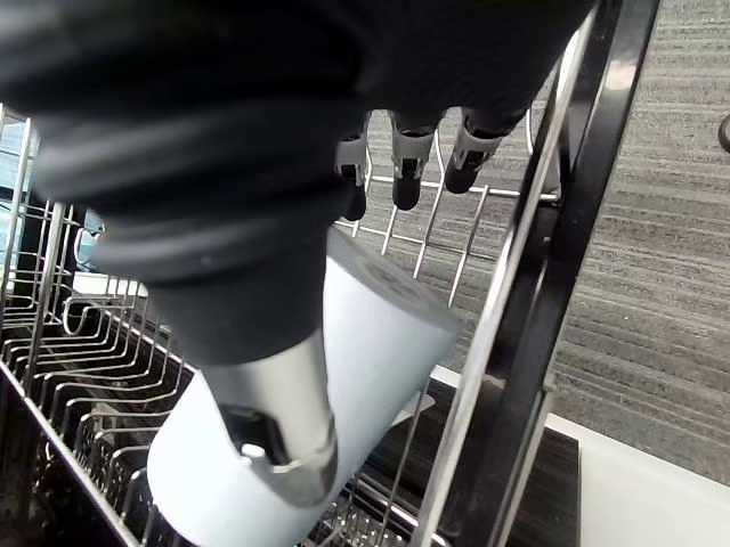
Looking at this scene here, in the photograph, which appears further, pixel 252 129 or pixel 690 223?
pixel 690 223

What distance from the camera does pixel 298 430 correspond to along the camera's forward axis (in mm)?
82

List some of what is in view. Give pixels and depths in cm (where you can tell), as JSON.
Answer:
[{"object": "dark frame bar", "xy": [537, 286]}, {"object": "cup", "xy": [362, 361], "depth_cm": 11.4}]

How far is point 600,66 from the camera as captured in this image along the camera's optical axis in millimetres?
119

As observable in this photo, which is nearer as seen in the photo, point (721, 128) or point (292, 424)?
point (292, 424)

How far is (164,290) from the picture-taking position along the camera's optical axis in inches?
2.16

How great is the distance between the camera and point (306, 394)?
0.255 ft

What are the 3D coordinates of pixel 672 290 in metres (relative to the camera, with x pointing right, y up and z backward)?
(0.463, -0.003, -0.499)

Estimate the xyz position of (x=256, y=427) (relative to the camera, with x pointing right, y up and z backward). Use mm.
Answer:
(-23, -32, -79)

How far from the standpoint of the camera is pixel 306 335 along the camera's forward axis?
0.070m

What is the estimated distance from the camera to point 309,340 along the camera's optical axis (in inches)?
2.81

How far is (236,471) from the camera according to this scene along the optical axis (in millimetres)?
135

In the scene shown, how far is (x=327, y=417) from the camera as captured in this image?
88 millimetres

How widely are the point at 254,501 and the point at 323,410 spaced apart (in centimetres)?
8.1

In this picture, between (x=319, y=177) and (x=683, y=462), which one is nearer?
(x=319, y=177)

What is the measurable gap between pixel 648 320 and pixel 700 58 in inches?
15.20

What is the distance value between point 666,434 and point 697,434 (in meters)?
0.035

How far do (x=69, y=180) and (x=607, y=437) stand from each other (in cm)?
66.6
